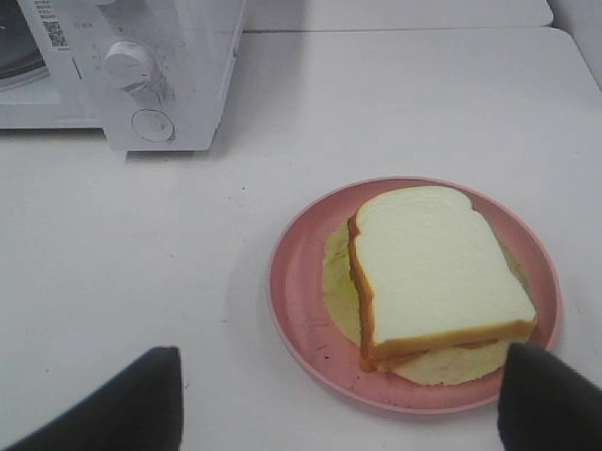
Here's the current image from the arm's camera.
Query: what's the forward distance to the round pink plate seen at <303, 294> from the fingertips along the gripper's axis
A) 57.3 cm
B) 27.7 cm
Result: B) 27.7 cm
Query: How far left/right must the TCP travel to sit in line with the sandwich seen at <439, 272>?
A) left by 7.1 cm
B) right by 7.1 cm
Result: B) right by 7.1 cm
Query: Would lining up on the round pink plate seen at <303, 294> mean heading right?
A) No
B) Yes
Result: A) No
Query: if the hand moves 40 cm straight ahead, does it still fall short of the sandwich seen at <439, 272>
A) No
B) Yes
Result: A) No
